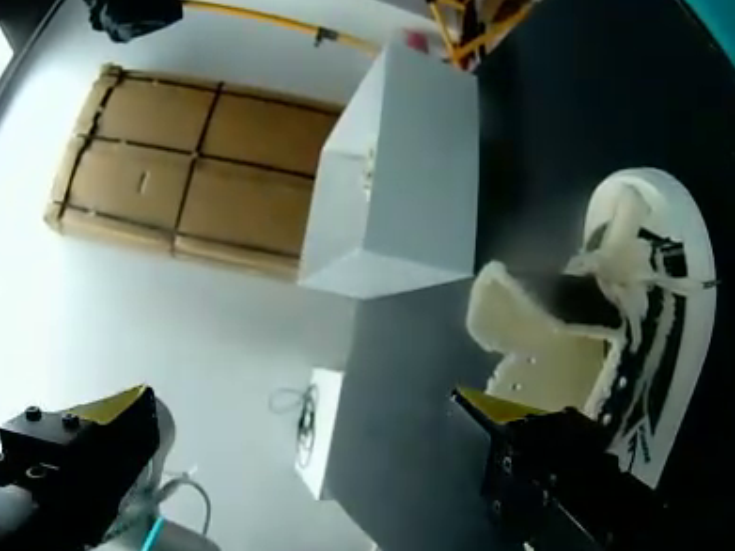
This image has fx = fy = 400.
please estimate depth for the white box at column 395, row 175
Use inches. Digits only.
17.0
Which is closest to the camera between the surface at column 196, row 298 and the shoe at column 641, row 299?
shoe at column 641, row 299
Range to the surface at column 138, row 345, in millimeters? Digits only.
1378
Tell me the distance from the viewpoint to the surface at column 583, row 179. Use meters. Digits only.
0.307
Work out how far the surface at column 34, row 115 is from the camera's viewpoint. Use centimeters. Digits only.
131.9
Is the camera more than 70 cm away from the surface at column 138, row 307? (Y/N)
Y.
